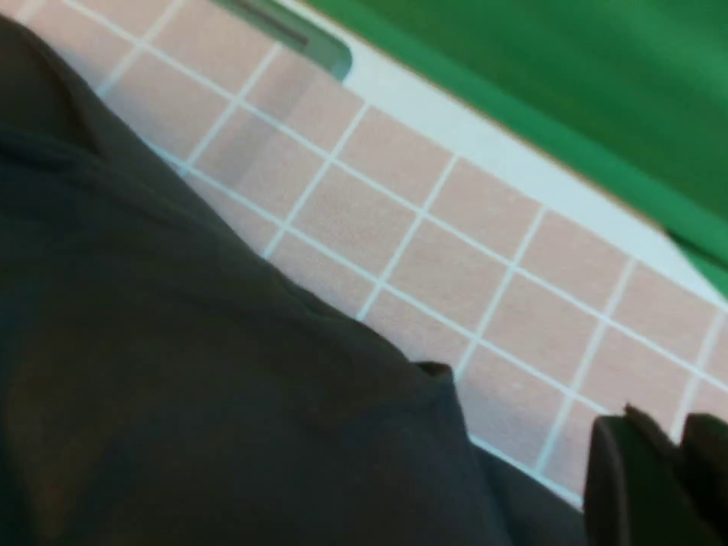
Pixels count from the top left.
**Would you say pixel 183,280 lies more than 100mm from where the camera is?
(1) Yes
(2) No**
(1)

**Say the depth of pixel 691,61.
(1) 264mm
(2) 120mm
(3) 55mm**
(1)

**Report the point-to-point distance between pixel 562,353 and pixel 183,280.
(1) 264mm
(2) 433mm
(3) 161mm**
(3)

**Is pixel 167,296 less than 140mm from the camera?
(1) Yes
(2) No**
(2)

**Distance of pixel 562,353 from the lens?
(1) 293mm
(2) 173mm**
(1)

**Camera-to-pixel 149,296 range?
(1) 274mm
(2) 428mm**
(1)

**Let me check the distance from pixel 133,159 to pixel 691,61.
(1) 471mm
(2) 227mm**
(2)

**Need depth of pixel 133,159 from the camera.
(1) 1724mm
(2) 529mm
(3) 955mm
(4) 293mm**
(4)

